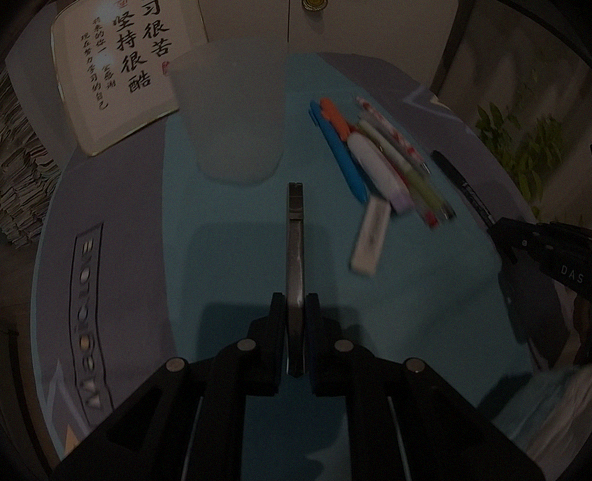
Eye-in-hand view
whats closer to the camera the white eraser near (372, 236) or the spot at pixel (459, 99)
the white eraser near (372, 236)

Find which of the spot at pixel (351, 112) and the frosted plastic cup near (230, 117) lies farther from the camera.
the spot at pixel (351, 112)

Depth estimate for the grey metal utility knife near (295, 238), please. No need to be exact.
13 cm

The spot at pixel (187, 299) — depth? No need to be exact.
13 cm

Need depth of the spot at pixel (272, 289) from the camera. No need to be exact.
13 cm

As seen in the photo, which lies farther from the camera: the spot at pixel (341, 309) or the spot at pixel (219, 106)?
the spot at pixel (341, 309)

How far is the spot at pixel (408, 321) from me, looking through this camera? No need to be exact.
12 cm

